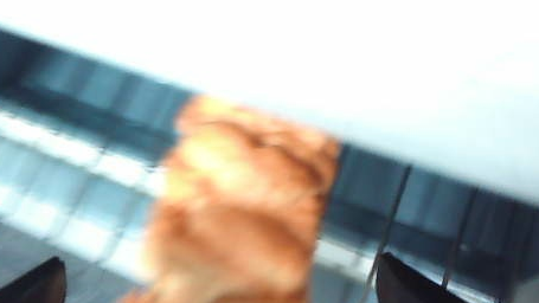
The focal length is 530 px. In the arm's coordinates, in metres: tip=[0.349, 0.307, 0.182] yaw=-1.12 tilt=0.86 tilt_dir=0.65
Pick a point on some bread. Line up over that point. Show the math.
Bread: pixel (235, 255)
Going straight down, the gripper lands at: (242, 294)
Offset right in the image ≈ -0.003 m
Offset up in the image ≈ 0.010 m
Image right, in the arm's axes = (cos(yaw), sin(yaw)) = (cos(-1.12), sin(-1.12)) = (0.436, -0.900)
Image up, in the arm's axes = (-sin(yaw), cos(yaw)) = (0.900, 0.436)
Move = offset right × image right + offset up × image up = -0.003 × (0.436, -0.900) + 0.010 × (0.900, 0.436) = (0.008, 0.007) m
New position = tip + move = (0.349, 0.307) + (0.008, 0.007) = (0.357, 0.314) m
Length of the move = √(0.008² + 0.007²) = 0.011 m
Already lined up (within 0.02 m)? 0.011 < 0.02, so yes
